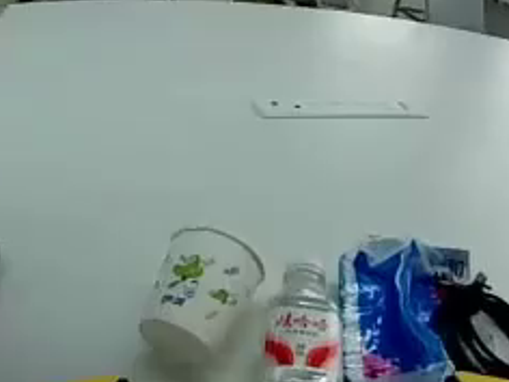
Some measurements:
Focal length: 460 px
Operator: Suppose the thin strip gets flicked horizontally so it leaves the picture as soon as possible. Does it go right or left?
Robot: right
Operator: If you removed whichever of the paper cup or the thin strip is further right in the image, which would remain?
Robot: the paper cup
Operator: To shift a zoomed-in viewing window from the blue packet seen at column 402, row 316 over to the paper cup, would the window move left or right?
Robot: left
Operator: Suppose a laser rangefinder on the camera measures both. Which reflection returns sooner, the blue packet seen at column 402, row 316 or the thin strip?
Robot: the blue packet
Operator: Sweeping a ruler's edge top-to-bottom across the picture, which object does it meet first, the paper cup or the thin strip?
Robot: the thin strip
